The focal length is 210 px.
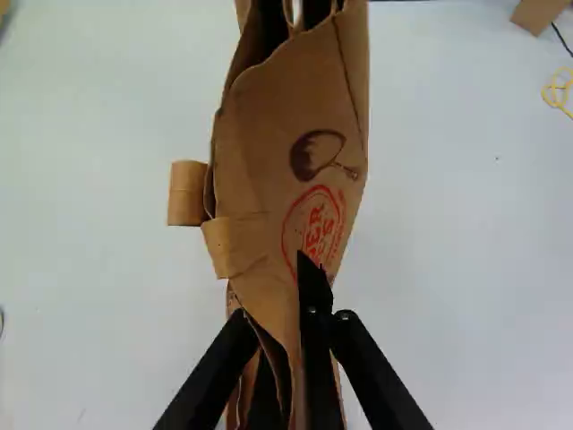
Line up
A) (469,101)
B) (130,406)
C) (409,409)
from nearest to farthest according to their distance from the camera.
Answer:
(409,409) < (130,406) < (469,101)

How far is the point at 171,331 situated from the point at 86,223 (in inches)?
21.04

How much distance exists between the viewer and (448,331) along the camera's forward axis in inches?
30.26

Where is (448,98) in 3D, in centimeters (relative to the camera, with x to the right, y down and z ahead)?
(73.8, -59.6, 99.8)

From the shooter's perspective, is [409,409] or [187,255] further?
[187,255]

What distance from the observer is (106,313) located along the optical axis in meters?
0.745

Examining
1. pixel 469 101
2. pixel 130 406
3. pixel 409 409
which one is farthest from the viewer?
pixel 469 101

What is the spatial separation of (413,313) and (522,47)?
1.571 meters

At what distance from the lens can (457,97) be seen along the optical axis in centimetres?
100.1

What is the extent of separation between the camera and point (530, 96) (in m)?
1.023

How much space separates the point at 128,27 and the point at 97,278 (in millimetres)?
1232

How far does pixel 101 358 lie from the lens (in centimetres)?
71.2

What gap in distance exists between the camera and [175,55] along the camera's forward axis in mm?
1010

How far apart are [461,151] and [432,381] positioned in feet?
3.044

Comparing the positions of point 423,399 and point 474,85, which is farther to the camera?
point 474,85

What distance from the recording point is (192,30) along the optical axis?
1.049 metres

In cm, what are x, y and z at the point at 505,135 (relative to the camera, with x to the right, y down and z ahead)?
(98.0, -41.1, 96.2)

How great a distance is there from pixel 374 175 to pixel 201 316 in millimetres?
868

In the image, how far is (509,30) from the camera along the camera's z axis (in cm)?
112.3

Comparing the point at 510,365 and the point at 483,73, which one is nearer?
the point at 510,365

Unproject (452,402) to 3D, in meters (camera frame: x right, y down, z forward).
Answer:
(0.549, 0.615, 0.716)

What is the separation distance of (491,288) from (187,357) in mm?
1142

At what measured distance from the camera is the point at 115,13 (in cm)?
106.0
